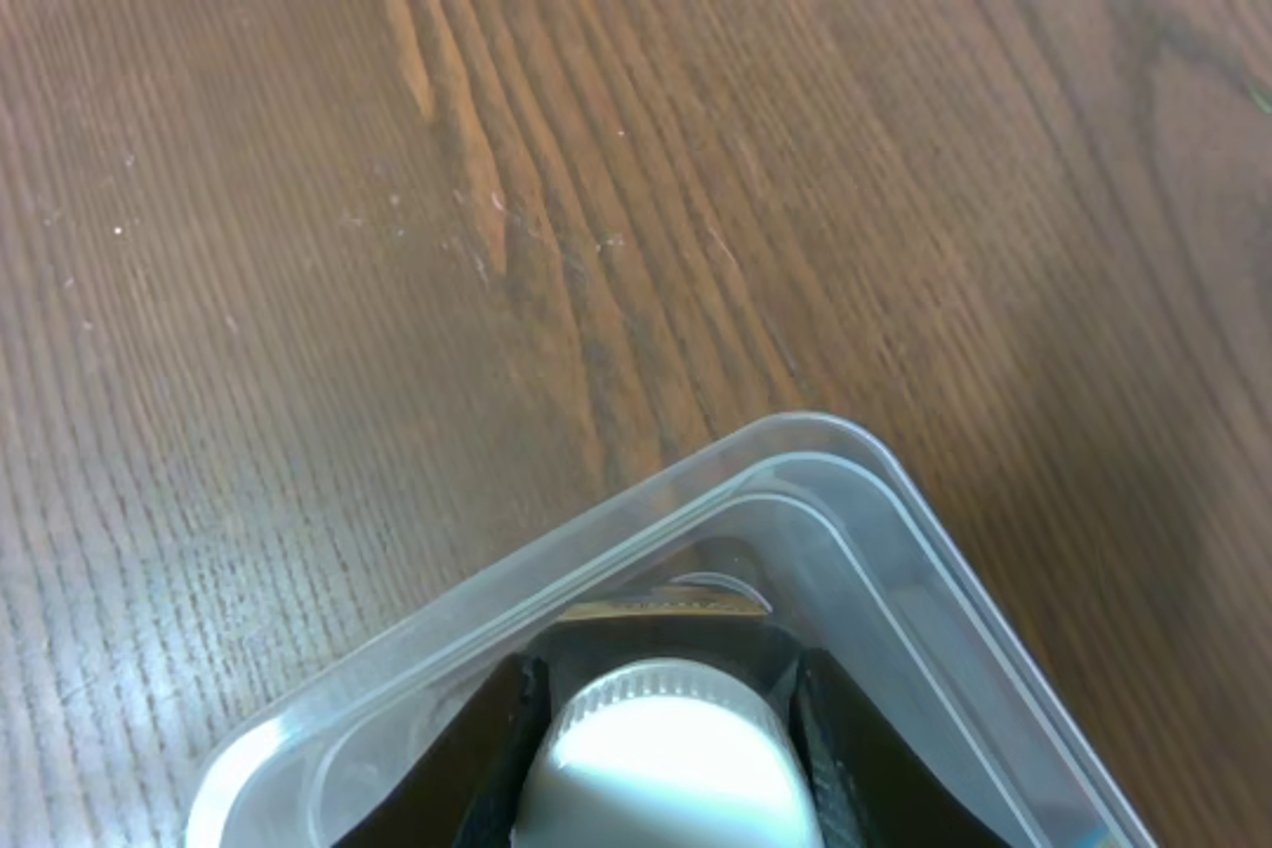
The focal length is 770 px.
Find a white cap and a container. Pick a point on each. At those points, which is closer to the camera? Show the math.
White cap: at (665, 769), depth ~ 7.6 cm
Container: at (785, 517), depth ~ 23.0 cm
Compare the depths: 7.6 < 23.0
Answer: white cap
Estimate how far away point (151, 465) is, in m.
0.222
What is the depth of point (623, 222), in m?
0.248
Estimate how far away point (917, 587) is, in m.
0.230
